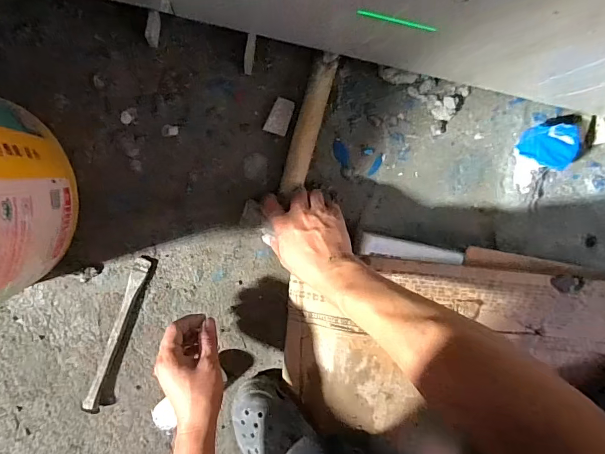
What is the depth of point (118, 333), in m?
0.57
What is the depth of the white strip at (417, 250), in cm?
52.4
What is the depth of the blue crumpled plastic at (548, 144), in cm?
52.6
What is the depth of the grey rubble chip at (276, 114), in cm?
53.8
